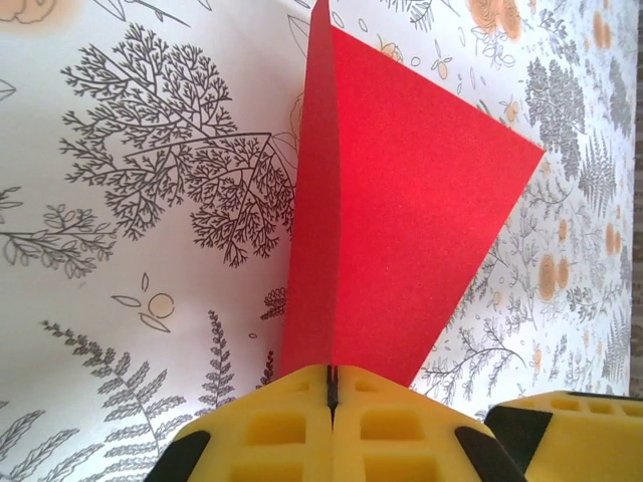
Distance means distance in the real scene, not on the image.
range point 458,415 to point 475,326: 0.191 m
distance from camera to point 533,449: 0.147 m
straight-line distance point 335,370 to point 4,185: 0.087 m
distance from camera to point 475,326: 0.242 m
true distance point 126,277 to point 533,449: 0.156 m
